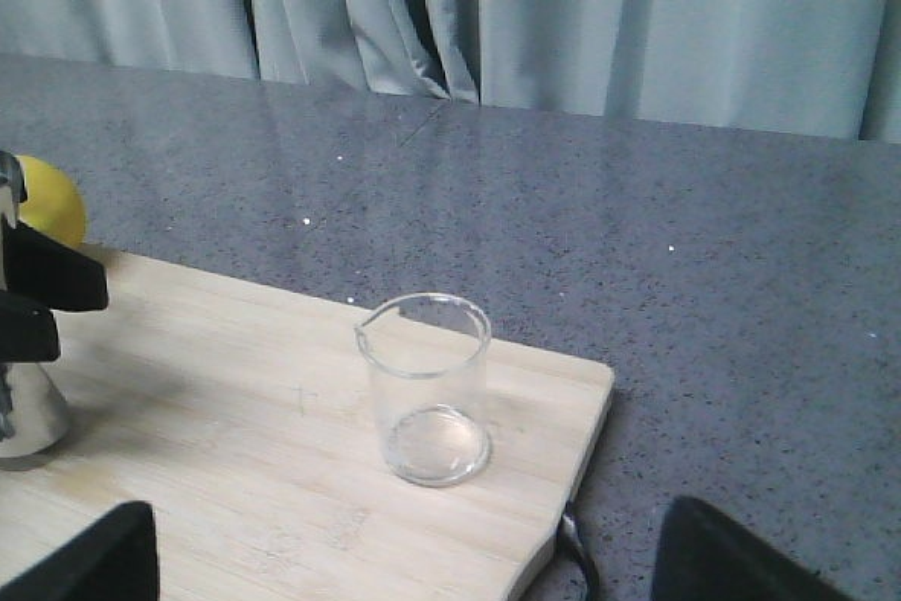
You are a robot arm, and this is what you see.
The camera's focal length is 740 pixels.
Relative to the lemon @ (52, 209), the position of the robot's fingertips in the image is lower.
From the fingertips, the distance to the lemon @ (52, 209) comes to 35.7 cm.
